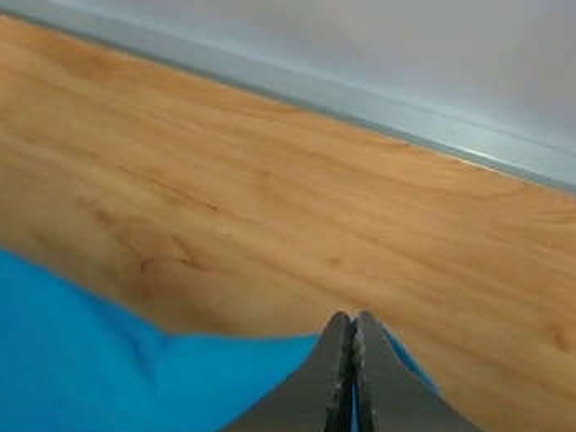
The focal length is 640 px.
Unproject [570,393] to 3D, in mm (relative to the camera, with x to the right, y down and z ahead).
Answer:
(159, 100, 342)

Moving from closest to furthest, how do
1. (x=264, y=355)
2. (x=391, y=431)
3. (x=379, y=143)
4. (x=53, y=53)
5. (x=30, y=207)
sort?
(x=391, y=431) → (x=264, y=355) → (x=379, y=143) → (x=30, y=207) → (x=53, y=53)

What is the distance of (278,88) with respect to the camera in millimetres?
503

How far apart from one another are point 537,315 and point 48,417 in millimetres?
284

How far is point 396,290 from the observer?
1.323 ft

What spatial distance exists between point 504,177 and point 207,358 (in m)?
0.219

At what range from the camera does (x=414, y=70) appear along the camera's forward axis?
0.409m

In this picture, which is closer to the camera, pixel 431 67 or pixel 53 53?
pixel 431 67

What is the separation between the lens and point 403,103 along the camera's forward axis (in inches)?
17.88

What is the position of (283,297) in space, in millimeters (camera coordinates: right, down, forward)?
(-2, 54, 429)

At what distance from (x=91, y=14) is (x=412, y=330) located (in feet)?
1.381

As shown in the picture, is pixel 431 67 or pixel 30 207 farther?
pixel 30 207

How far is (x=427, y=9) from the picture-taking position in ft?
1.138

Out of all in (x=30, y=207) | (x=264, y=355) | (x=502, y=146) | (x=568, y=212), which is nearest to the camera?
(x=264, y=355)

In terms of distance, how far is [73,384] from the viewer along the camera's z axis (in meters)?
0.366

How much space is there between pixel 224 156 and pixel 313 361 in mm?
391

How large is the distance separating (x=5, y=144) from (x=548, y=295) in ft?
1.514

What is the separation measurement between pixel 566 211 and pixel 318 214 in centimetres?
16.4

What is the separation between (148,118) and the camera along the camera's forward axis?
537 millimetres

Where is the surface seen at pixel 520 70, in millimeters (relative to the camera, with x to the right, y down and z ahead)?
(130, -81, 349)

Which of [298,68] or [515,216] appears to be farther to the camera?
[298,68]

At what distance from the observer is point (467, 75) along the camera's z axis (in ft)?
1.248

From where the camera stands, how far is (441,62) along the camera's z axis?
0.383 m
